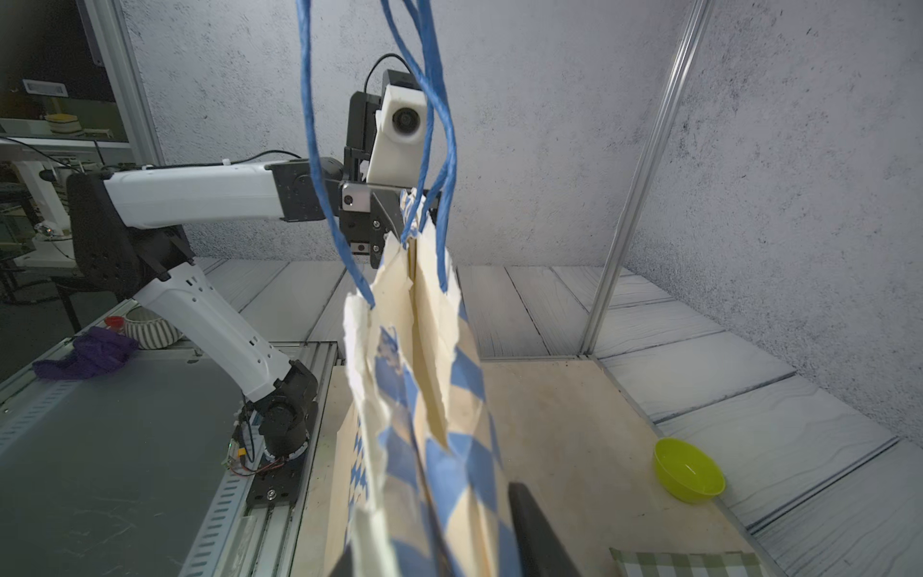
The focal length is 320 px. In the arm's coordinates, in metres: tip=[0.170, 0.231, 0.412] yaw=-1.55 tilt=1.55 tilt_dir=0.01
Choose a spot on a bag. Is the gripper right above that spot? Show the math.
Bag: pixel (425, 400)
Spot straight below the gripper: (458, 491)
Error right in the image ~ -0.013 m
Error up in the image ~ 0.013 m
Image right, in the arm's axes = (cos(yaw), sin(yaw)) = (cos(-1.55), sin(-1.55)) = (0.021, -1.000)
Image up, in the arm's axes = (-sin(yaw), cos(yaw)) = (1.000, 0.021)
Move = error right * image right + error up * image up = -0.013 * (0.021, -1.000) + 0.013 * (1.000, 0.021) = (0.013, 0.013) m
New position = tip + move = (0.170, 0.231) + (0.013, 0.013) = (0.183, 0.244) m
Length of the move = sqrt(0.013**2 + 0.013**2) = 0.018 m
Lined up (within 0.02 m)? 0.018 < 0.02, so yes
